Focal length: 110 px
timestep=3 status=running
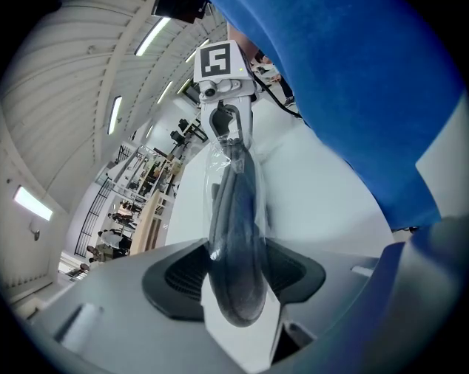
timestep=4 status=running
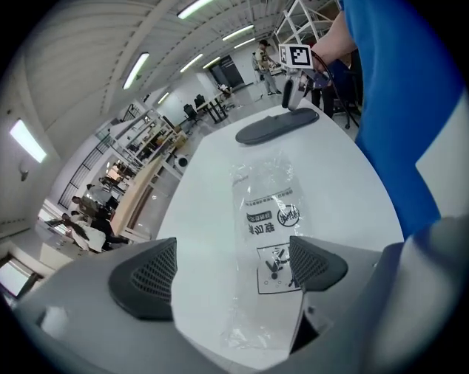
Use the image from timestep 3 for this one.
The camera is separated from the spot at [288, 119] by 25.4 cm.
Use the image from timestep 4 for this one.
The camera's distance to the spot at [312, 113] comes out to 27.1 cm.
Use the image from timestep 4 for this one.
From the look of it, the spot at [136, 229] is 215.7 cm from the camera.
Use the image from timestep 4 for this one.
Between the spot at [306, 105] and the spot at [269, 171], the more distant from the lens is the spot at [306, 105].
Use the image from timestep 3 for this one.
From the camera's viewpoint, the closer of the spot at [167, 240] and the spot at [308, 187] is the spot at [308, 187].
